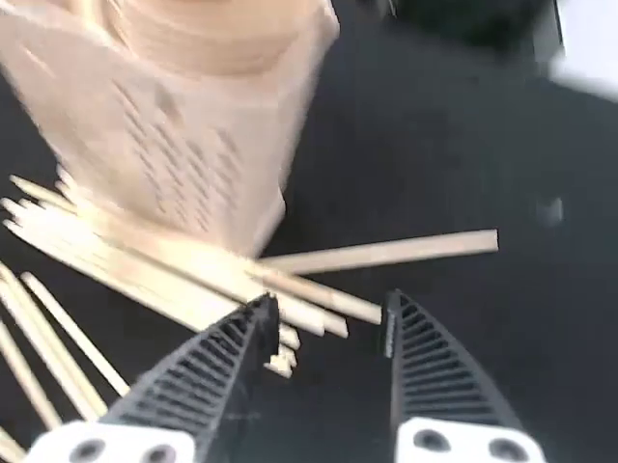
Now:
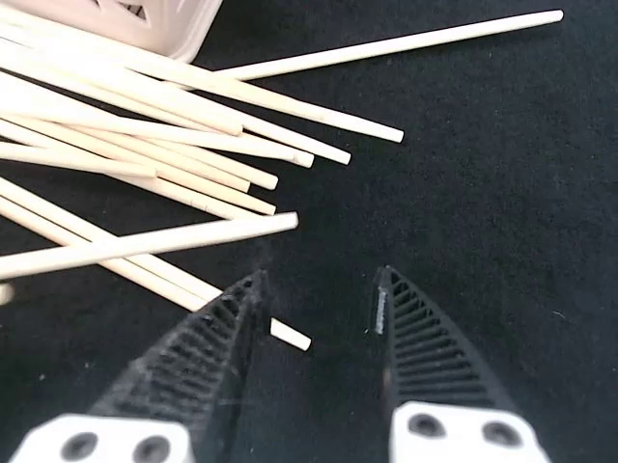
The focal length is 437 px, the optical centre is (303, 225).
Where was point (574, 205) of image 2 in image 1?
[490, 338]
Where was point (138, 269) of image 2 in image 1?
hidden
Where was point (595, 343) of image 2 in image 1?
hidden
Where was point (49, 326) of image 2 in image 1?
hidden
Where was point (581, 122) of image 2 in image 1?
[498, 280]
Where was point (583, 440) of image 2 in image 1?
out of view
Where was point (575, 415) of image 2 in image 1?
out of view
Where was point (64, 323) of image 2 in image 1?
hidden
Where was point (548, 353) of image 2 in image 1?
hidden
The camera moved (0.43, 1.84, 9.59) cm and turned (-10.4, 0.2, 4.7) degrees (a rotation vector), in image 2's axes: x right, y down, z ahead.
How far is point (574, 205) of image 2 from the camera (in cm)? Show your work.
Same point in image 1: (490, 338)
Lens distortion: small
Without the rotation = (490, 338) rotated by (10.4, -0.2, -4.7) degrees = (488, 241)
Parallax in x = 488 - 574 = -86 px
Pixels from centre = 488 - 303 = 185 px
Depth = (focal length · move right - pixels from centre · move ahead) / parallax = (437 · 0.43 - 185 · 9.59) / (-86) = (187.91 - 1774.15) / (-86) = -1586.24 / (-86) = 18.4 cm
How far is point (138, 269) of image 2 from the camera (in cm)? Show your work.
Same point in image 1: hidden, so can't triangulate
Estimated depth ≈ 15.6 cm
